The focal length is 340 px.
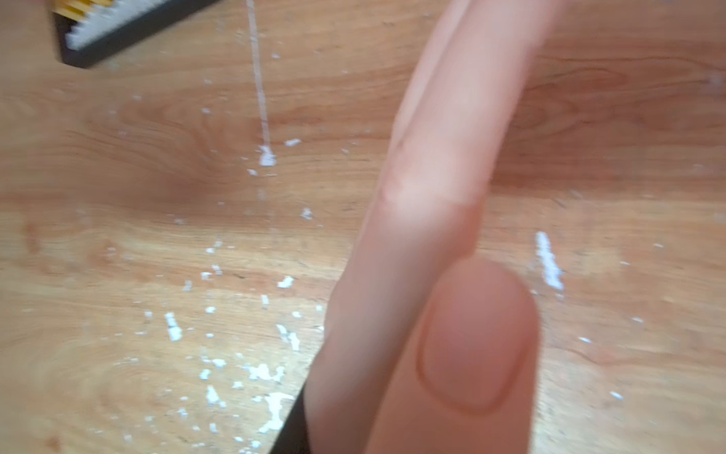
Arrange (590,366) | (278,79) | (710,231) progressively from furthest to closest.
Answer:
(278,79) > (590,366) > (710,231)

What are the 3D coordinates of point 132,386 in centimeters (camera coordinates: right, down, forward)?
(-17.9, 11.4, 28.9)

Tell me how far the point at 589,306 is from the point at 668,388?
4.7cm

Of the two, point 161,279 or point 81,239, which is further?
point 81,239

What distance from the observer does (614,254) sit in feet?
0.541

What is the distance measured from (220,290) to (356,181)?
124 millimetres

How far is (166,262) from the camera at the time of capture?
26.4 cm

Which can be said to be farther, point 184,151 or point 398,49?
point 184,151

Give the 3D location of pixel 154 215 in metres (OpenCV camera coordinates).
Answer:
(-0.155, -0.010, 0.263)

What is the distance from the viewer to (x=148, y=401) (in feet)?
0.933

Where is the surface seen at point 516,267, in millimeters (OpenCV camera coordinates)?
(81, 19, 181)

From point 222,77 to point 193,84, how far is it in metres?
0.025

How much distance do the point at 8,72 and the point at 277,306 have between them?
32.1 cm

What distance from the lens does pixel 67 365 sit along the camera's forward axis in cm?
31.3

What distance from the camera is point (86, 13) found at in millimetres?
242

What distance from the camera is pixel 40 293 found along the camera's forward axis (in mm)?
317

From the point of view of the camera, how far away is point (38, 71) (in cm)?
29.2

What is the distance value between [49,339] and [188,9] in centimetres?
28.9

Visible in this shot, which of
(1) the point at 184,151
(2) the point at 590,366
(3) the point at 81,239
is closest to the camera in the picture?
(2) the point at 590,366

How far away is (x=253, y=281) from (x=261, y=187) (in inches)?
2.34

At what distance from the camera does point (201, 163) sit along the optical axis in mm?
243

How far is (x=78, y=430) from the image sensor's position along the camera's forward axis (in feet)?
1.037
